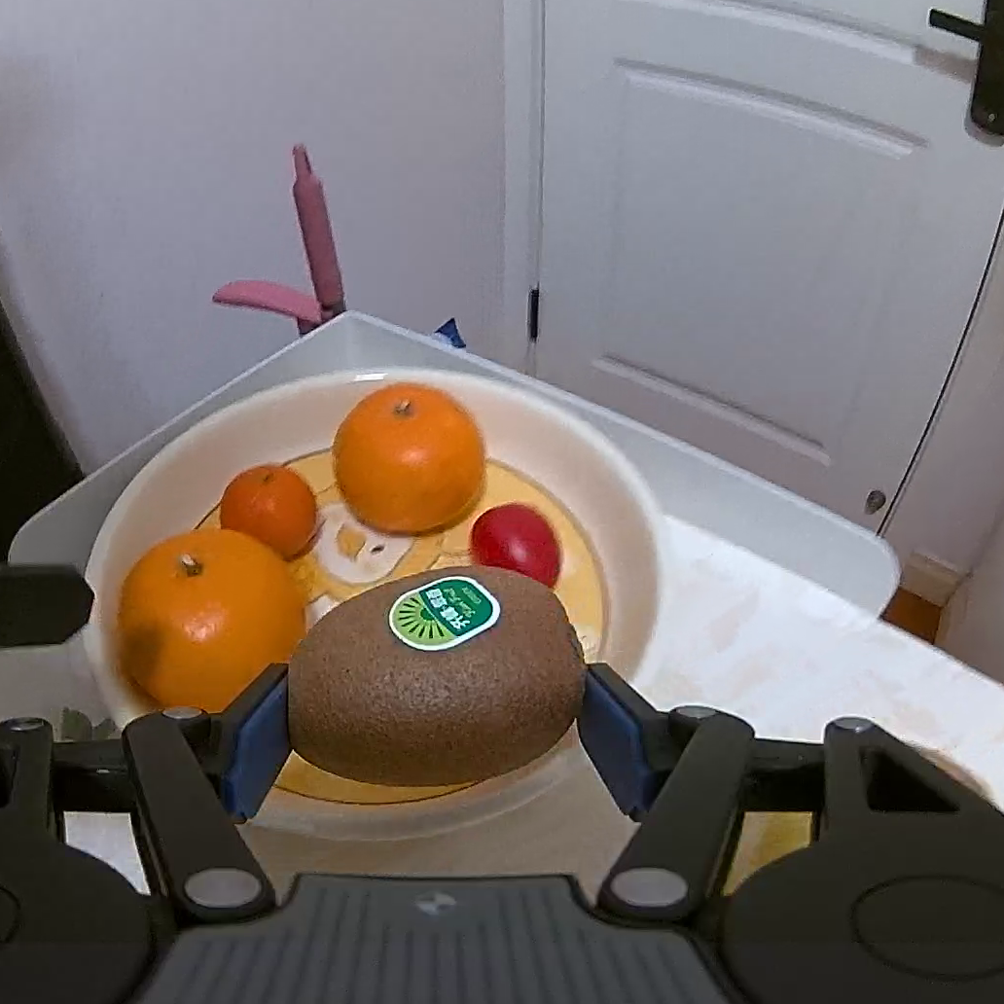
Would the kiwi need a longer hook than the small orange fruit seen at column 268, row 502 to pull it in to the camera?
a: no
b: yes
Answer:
a: no
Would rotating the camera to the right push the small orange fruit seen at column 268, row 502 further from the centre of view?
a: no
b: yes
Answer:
b: yes
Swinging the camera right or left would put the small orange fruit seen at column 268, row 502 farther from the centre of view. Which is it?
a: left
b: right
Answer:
b: right
